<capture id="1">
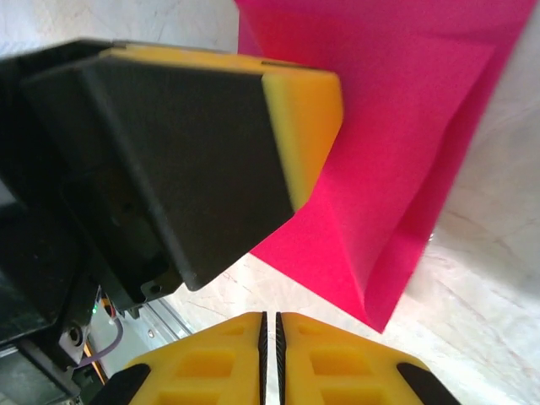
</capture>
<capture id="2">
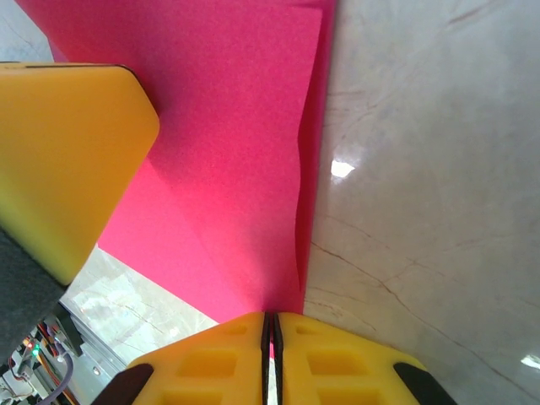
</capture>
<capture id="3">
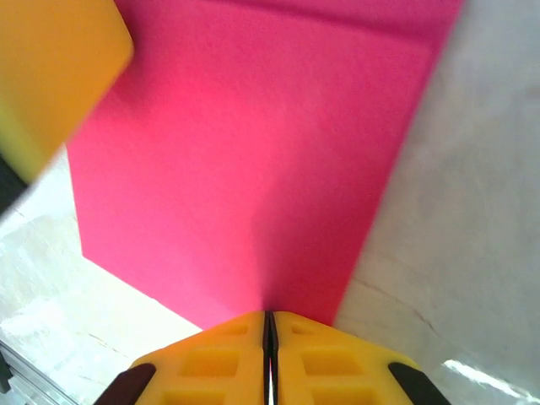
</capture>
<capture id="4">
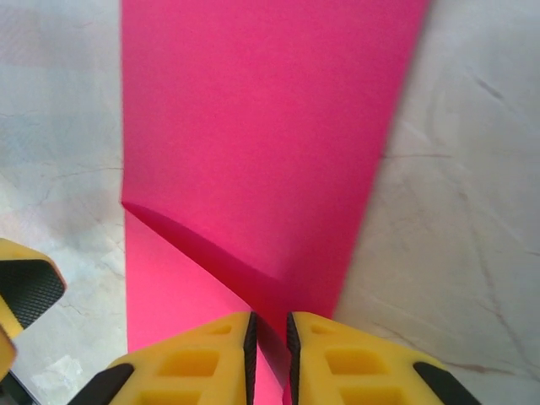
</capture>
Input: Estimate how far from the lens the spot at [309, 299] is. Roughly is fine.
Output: Depth: 0.10 meters.
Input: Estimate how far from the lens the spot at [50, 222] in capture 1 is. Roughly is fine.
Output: It's about 0.07 meters away.
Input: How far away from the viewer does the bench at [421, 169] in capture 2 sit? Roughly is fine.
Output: Close to 0.05 meters.
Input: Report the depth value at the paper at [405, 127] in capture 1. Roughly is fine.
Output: 0.10 meters from the camera.
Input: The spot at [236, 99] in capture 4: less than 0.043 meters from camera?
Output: No.
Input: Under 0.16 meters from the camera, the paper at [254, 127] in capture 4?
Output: Yes.
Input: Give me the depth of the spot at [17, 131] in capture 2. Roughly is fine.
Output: Depth: 0.05 meters.
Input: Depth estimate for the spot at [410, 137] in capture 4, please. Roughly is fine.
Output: Looks like 0.07 meters.
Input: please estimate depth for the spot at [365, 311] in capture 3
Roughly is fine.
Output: The spot at [365, 311] in capture 3 sits about 0.08 meters away.
